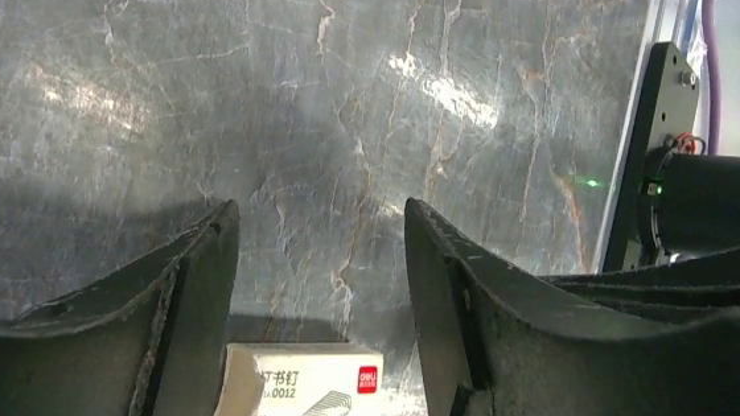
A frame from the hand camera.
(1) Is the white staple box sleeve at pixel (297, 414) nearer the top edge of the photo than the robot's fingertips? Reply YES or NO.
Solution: NO
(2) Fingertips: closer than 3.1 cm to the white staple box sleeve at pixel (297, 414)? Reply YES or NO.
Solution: NO
